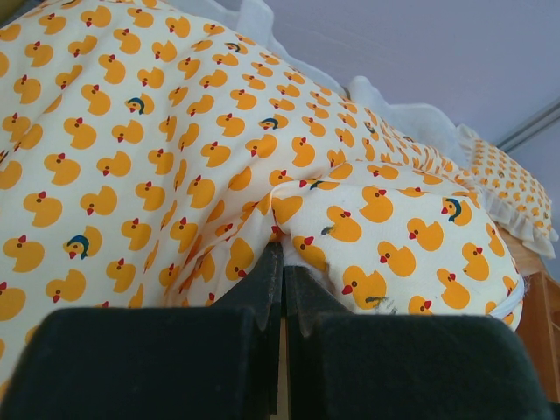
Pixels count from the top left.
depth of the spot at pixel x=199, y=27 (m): 0.234
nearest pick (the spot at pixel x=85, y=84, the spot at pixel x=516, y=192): spot at pixel x=85, y=84
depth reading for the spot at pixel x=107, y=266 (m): 0.190
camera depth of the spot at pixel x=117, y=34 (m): 0.215
